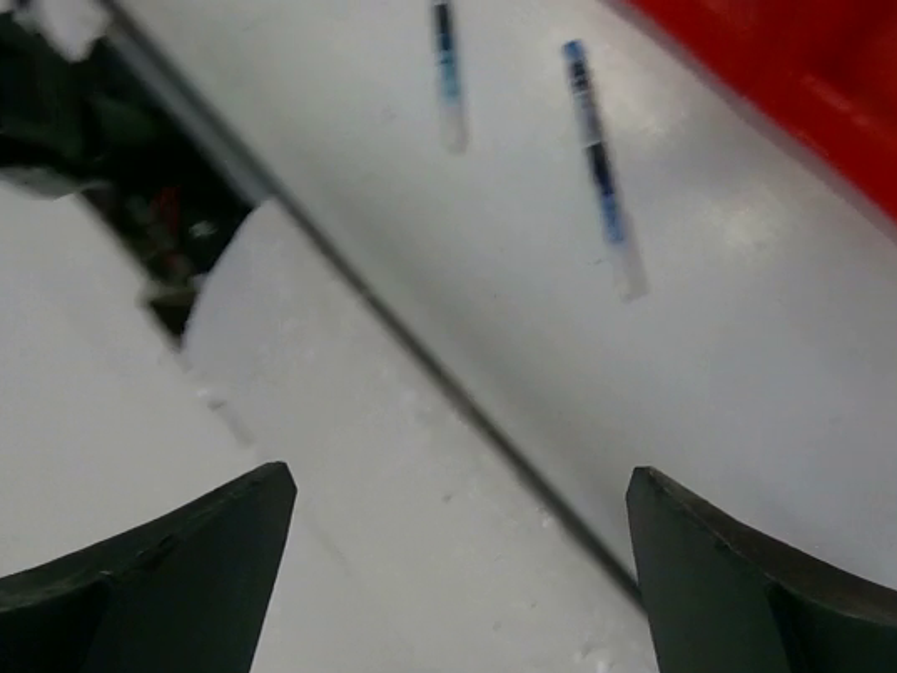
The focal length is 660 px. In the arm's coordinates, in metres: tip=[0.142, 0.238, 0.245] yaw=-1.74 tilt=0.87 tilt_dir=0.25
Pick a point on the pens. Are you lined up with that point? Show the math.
Pens: pixel (448, 67)
Where the gripper would land if lowered straight down: (658, 396)
Offset right in the image ≈ -0.125 m
Offset up in the image ≈ 0.190 m
Image right, in the arm's axes = (cos(yaw), sin(yaw)) = (cos(-1.74), sin(-1.74)) = (-0.168, -0.986)
Image up, in the arm's axes = (-sin(yaw), cos(yaw)) = (0.986, -0.168)
Move = offset right * image right + offset up * image up = -0.125 * (-0.168, -0.986) + 0.190 * (0.986, -0.168) = (0.208, 0.091) m
Goal = tip + move = (0.142, 0.238) + (0.208, 0.091) = (0.350, 0.329) m
Length of the move = sqrt(0.208^2 + 0.091^2) = 0.227 m
Lined up (within 0.02 m)? 0.227 >= 0.02, so no
